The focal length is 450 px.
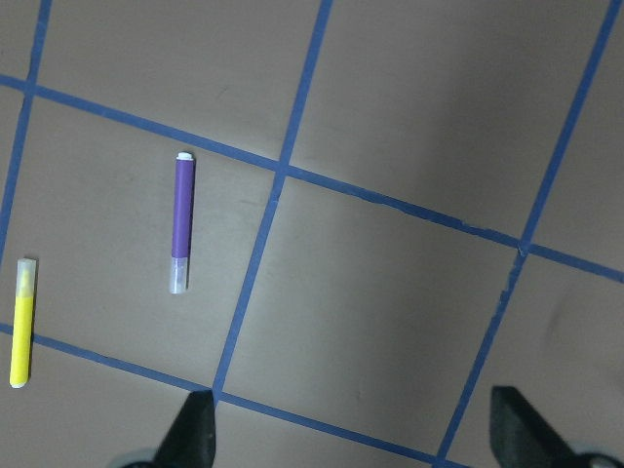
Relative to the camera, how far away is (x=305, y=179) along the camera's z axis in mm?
423

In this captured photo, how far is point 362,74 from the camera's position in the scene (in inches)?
15.97

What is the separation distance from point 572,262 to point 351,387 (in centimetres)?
24.7

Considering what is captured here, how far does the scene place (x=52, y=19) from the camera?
404mm

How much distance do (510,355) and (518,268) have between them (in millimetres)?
89

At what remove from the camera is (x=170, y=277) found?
436 millimetres

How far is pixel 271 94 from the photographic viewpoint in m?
0.410

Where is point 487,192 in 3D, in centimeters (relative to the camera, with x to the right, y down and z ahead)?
(16.1, -4.0, 42.1)

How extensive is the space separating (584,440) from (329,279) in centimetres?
31.4

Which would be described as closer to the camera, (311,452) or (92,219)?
(92,219)

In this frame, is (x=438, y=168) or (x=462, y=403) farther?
(x=462, y=403)

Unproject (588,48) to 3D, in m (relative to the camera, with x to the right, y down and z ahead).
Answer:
(0.242, -0.166, 0.398)

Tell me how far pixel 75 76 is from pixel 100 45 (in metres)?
0.037

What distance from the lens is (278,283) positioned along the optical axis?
441 millimetres

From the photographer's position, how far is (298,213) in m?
0.428

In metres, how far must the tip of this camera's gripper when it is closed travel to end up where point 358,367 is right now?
0.305

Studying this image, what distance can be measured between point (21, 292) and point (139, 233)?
0.130 m

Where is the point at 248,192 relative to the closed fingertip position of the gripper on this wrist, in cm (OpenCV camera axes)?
(-7.5, -9.8, 26.6)

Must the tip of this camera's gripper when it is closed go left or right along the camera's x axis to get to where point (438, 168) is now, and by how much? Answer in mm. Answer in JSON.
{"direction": "right", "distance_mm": 102}

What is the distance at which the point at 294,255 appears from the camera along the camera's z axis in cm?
43.6

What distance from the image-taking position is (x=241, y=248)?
43.5 cm

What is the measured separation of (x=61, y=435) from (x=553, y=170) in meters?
0.559

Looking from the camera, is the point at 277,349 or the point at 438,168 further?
the point at 277,349

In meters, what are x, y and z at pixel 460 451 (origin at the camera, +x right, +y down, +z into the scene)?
(0.151, 0.224, 0.468)

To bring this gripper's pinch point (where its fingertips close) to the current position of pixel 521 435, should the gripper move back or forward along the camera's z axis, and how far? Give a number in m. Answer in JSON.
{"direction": "back", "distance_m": 0.037}
